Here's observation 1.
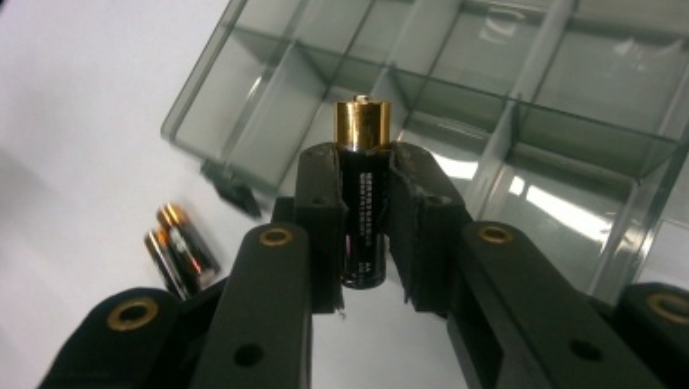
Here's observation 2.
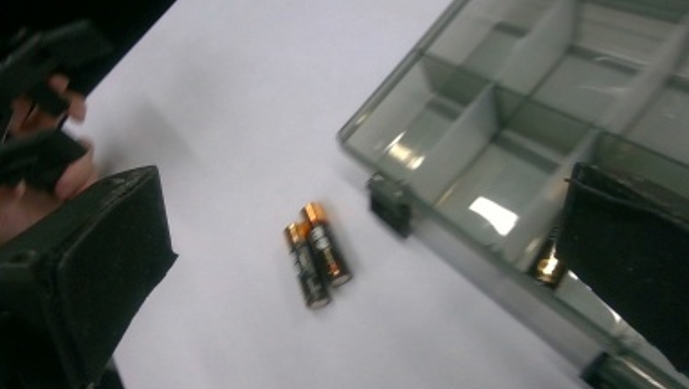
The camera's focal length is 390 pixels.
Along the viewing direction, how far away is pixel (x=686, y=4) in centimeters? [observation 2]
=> 15.6 cm
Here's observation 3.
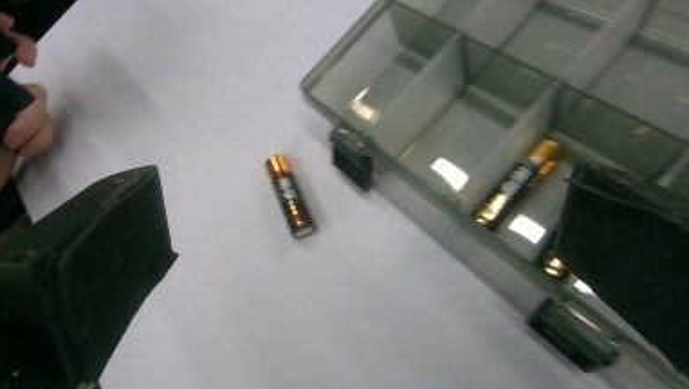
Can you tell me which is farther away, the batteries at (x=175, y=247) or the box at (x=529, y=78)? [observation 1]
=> the batteries
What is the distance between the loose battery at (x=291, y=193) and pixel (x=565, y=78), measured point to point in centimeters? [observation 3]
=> 13.6 cm
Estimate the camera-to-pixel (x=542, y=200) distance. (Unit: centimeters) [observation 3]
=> 17.7 cm
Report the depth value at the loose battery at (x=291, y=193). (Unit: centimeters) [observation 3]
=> 21.2 cm
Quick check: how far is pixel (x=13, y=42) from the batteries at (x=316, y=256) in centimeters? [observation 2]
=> 28.7 cm
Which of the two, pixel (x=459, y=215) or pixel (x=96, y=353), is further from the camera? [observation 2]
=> pixel (x=459, y=215)
